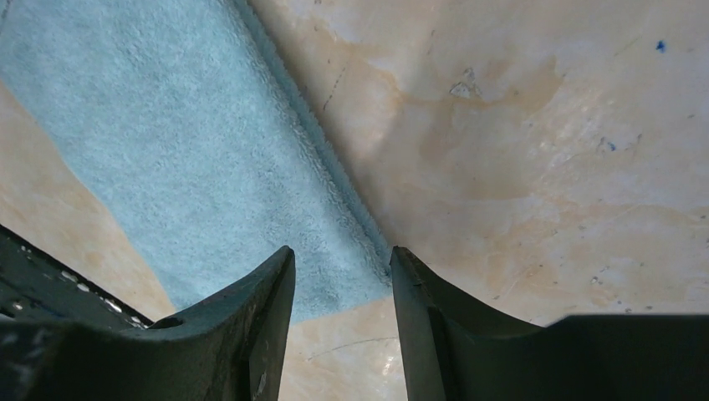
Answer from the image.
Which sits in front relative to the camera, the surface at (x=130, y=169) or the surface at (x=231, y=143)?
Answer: the surface at (x=231, y=143)
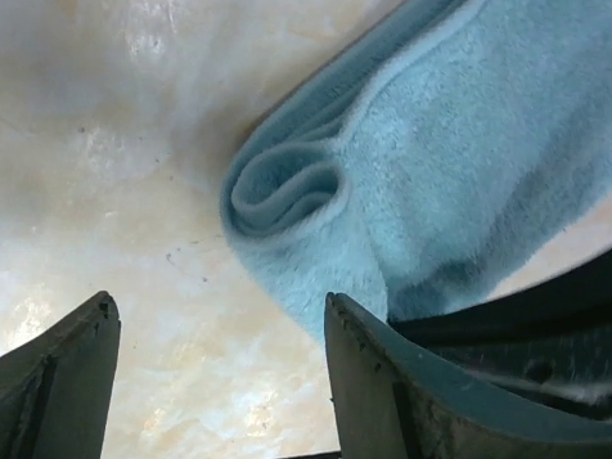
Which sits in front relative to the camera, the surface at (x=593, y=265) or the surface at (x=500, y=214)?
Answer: the surface at (x=593, y=265)
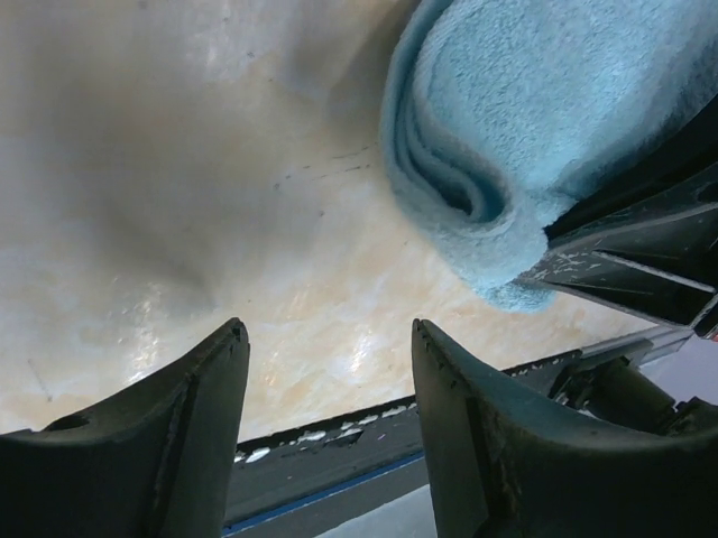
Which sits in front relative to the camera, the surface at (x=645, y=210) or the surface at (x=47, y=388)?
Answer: the surface at (x=47, y=388)
